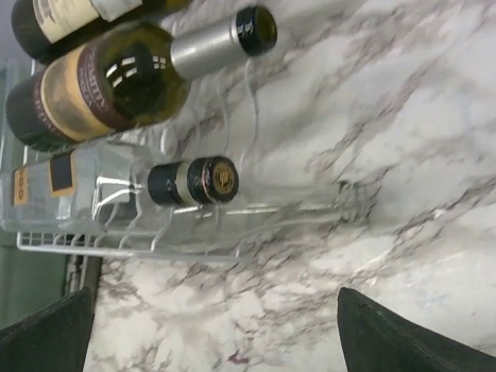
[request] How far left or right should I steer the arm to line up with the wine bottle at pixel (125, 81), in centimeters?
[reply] 7 cm to the left.
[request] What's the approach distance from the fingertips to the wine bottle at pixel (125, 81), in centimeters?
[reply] Approx. 20 cm.
